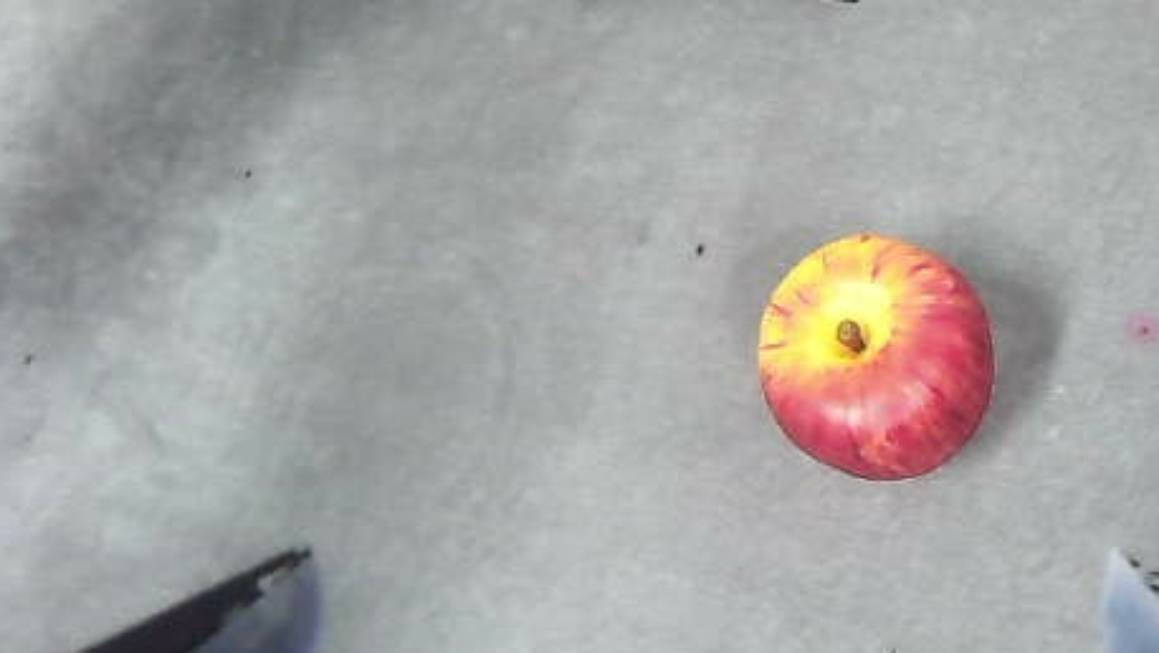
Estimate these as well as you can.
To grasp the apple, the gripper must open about 7 centimeters.
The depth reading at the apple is 33 centimeters.
